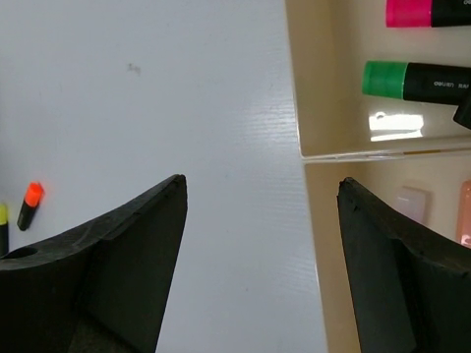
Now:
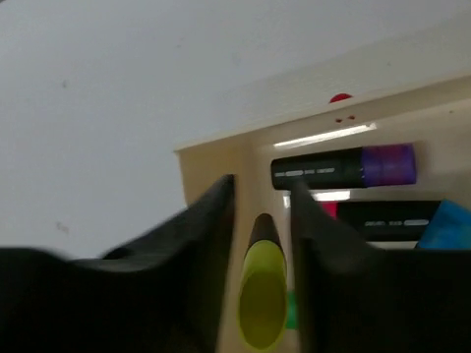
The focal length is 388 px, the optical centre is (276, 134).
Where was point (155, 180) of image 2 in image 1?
[232, 4]
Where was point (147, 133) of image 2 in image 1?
out of view
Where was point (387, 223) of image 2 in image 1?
out of view
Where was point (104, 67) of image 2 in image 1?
out of view
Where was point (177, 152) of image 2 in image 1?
out of view
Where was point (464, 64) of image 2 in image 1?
out of view
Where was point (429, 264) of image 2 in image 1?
on the gripper
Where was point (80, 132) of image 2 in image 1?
out of view
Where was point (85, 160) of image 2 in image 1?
out of view
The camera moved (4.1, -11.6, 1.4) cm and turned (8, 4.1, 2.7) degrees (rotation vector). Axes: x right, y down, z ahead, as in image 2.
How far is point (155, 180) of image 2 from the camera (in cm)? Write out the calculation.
In image 1: (232, 4)
Lens distortion: small
Without the rotation = (232, 4) rotated by (-8, -4.1, -2.7) degrees = (201, 64)
Parallax in y = 64 - 180 = -116 px
Pixels from centre = 64 - 134 = -70 px
Depth = (focal length × move down - pixels from centre × move ahead) / parallax = (388 × (-11.6) - (-70) × 1.4) / (-116) = (-4500.8 - (-98)) / (-116) = -4402.8 / (-116) = 38.0 cm
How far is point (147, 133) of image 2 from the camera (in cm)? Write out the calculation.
In image 1: out of view, so can't triangulate
Depth by eye ≈ 38.1 cm
